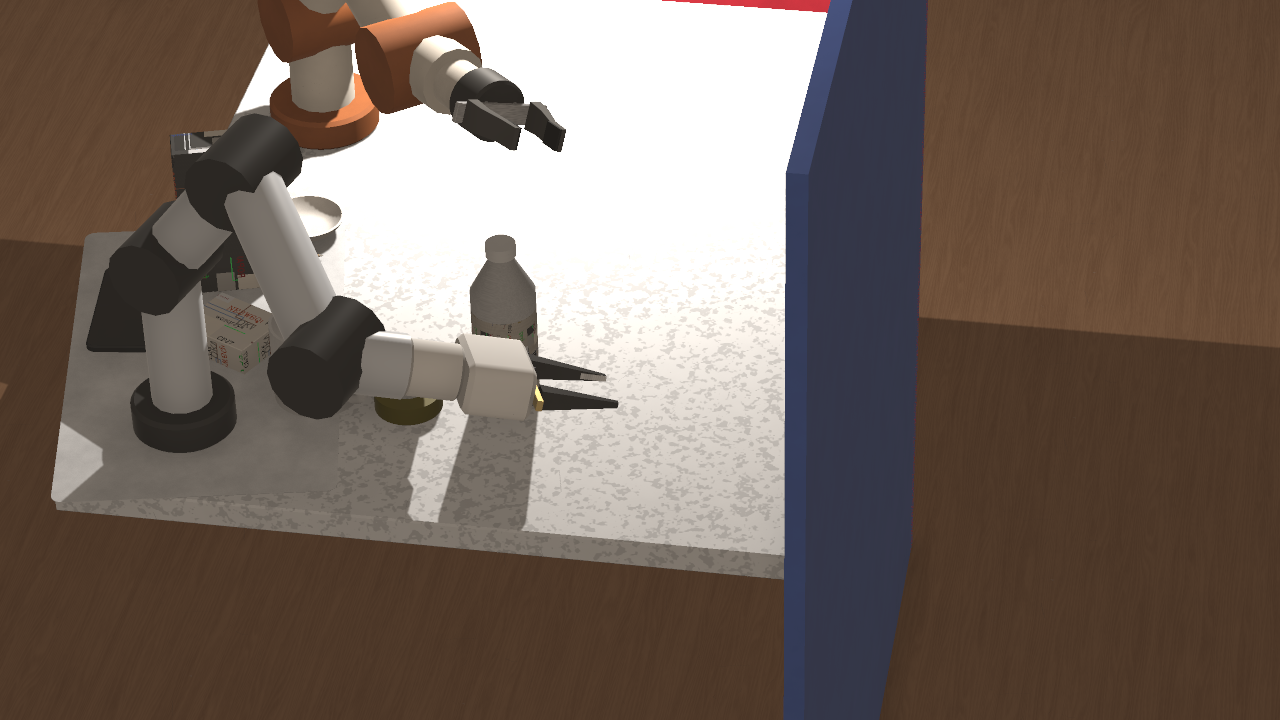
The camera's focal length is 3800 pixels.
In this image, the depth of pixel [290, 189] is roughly 13 feet.
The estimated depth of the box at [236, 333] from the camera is 13 feet.
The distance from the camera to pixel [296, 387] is 11 feet.
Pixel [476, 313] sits 12 feet from the camera.
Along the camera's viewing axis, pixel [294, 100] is 14 feet out.
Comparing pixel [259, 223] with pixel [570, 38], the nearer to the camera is pixel [259, 223].
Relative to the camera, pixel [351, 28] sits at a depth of 13 feet.
